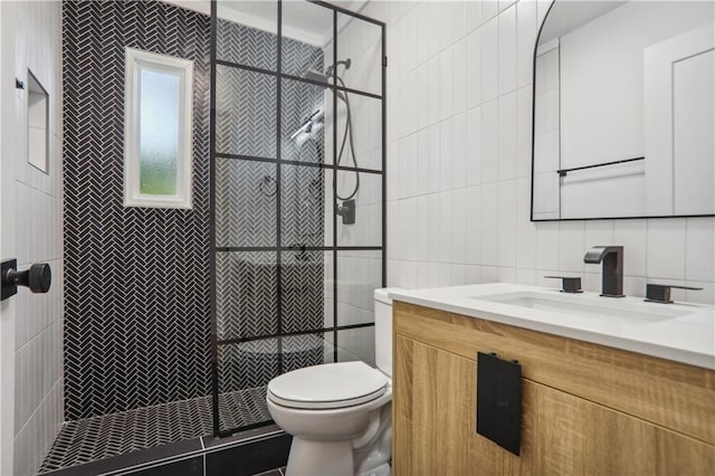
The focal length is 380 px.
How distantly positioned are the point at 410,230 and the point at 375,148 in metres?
0.53

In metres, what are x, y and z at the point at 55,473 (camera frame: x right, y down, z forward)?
(-1.23, 0.96, 1.55)

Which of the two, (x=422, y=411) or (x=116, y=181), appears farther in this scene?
(x=116, y=181)

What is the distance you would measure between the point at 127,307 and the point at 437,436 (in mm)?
2064

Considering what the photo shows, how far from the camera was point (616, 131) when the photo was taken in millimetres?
1124

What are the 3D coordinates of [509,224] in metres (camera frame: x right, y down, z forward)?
(0.57, -0.05, 1.43)

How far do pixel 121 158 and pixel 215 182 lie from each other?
3.23ft

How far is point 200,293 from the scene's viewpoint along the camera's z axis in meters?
2.50

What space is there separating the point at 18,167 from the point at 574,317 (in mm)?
1820

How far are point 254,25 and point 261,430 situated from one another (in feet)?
6.26

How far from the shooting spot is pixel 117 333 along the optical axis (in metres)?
2.27

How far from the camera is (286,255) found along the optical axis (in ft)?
6.07

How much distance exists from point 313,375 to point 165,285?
1.32 metres

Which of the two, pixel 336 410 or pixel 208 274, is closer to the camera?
pixel 336 410

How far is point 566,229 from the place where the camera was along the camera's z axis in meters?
1.24

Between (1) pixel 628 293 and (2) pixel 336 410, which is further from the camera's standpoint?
(2) pixel 336 410

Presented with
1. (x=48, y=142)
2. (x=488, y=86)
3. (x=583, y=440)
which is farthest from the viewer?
(x=48, y=142)

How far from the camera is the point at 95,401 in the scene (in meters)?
2.19

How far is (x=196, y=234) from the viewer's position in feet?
8.14

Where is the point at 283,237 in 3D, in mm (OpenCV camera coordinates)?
(-360, -3, 1843)

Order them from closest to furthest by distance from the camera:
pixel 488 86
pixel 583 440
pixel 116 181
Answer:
pixel 583 440
pixel 488 86
pixel 116 181

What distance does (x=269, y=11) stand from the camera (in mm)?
1810

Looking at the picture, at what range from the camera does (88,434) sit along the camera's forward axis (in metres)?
1.96
